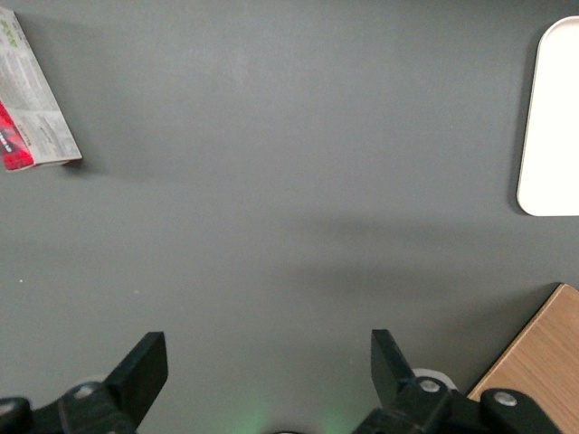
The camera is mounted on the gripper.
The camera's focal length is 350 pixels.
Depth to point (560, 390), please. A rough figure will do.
Around 50 cm.
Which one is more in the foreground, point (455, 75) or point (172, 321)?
Point (455, 75) is closer to the camera.
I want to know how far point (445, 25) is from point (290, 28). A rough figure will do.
Best guess: 21 cm.
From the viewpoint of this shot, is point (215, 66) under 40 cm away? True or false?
false
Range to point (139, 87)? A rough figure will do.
That's 51 cm.
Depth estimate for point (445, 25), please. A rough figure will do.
The camera is 47 cm from point (445, 25).
